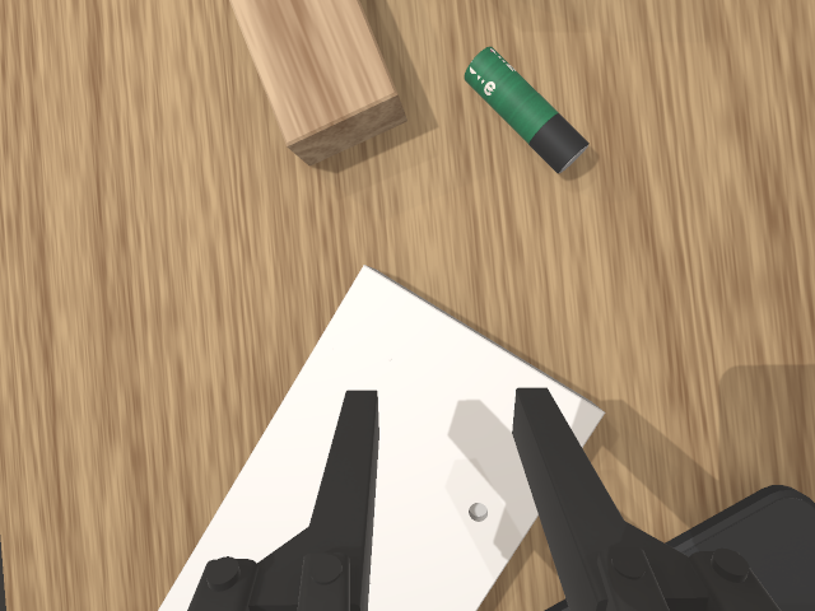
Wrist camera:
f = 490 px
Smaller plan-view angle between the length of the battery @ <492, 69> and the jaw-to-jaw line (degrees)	48°
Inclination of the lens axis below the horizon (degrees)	82°
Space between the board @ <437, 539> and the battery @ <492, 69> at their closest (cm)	6 cm
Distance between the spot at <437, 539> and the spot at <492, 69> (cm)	16 cm
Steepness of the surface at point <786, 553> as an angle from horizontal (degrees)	0°
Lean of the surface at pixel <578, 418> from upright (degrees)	90°
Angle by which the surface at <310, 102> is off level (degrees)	0°
